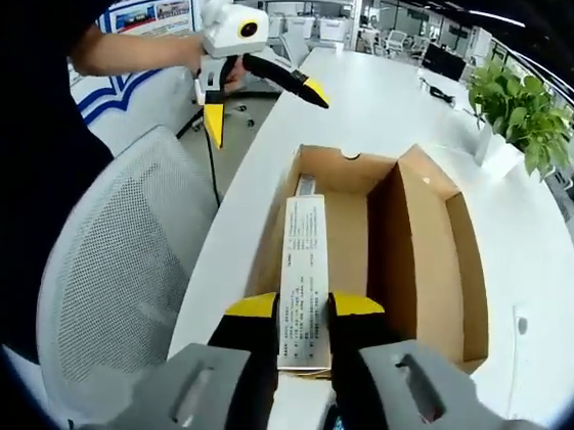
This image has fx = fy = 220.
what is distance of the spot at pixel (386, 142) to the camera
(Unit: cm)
Approximately 46.2 cm.
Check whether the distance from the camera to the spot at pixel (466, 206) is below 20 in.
Yes.
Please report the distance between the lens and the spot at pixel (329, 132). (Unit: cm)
Maybe 48.3 cm.
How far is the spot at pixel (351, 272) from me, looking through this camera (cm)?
It's 28.5 cm away.
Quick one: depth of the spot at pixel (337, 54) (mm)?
The depth is 1043 mm.
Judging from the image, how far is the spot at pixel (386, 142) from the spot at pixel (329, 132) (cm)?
About 14.2 cm.
